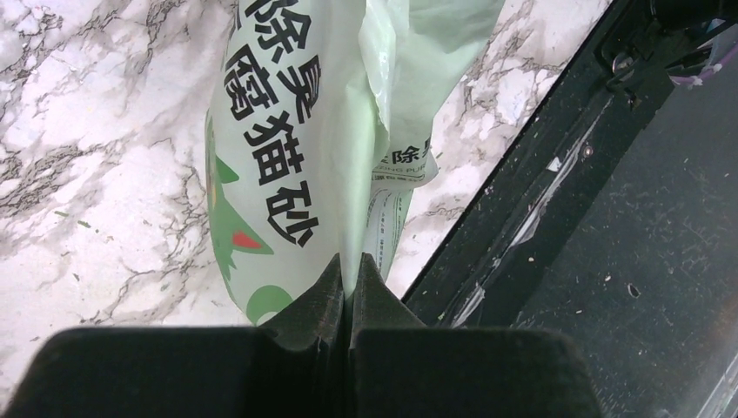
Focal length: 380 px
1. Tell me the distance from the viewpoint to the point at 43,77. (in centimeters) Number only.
26.4
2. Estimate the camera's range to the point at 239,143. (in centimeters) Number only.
17.1
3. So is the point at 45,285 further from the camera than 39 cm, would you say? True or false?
false
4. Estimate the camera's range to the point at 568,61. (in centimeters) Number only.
39.4
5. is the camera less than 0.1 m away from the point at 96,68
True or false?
false
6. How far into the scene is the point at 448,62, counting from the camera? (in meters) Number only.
0.131
